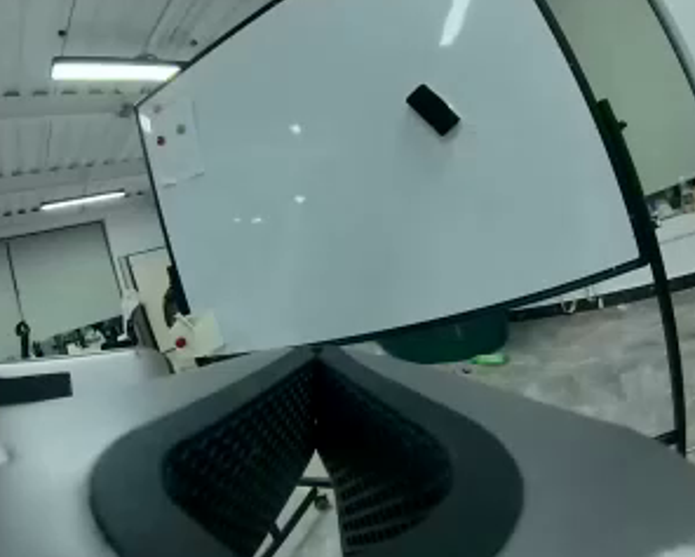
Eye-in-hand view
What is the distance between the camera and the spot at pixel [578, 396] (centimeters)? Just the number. 146.5
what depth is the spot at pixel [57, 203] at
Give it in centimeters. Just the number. 351.1
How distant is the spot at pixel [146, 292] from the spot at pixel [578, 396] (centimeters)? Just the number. 385.5
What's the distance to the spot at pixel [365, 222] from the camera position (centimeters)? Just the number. 73.6
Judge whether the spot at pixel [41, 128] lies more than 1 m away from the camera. yes
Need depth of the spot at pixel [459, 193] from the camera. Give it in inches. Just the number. 25.6
